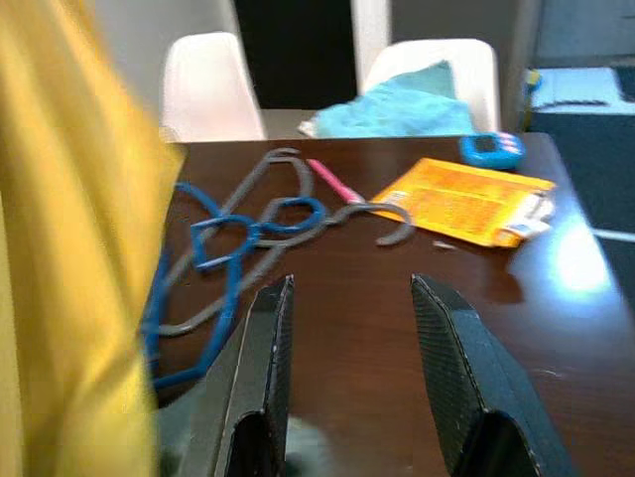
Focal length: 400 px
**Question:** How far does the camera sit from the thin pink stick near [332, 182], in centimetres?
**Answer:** 45.5 centimetres

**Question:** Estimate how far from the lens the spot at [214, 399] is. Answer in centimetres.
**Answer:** 6.9 centimetres

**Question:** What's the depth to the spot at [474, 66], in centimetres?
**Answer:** 79.1 centimetres

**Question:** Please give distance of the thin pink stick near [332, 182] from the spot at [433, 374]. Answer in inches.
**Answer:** 14.8 inches

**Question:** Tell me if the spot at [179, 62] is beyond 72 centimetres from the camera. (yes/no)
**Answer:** yes

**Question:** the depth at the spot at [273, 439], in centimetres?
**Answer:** 7.1 centimetres

